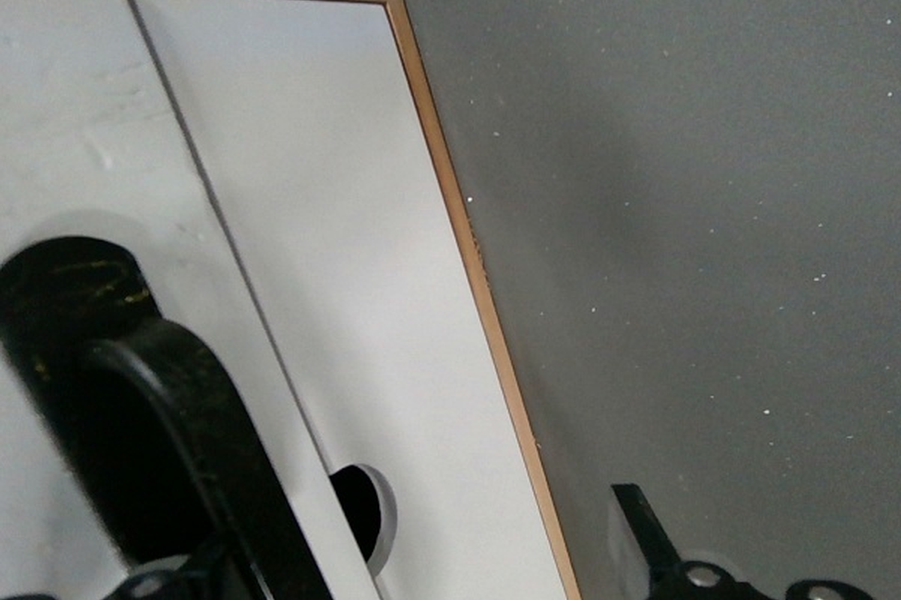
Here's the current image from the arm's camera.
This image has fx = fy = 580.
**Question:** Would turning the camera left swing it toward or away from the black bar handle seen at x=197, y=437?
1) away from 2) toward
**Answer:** 2) toward

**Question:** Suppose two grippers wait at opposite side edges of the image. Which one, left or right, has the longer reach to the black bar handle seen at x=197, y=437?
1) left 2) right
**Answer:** 2) right

